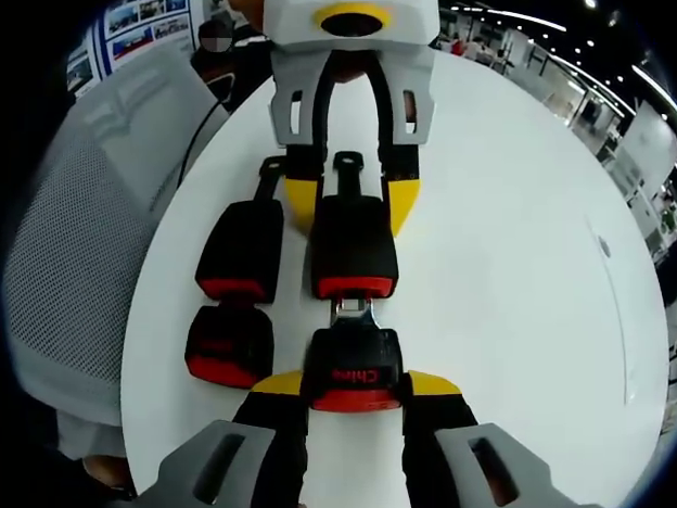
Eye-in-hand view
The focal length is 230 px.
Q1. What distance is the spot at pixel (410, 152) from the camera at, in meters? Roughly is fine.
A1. 0.14 m

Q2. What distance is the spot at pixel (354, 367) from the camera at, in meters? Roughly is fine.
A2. 0.11 m

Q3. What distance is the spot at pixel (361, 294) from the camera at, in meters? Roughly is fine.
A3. 0.14 m

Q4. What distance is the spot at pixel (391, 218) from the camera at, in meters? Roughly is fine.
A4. 0.16 m

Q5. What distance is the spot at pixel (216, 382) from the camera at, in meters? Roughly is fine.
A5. 0.11 m

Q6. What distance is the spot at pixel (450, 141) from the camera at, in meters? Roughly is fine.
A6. 0.26 m

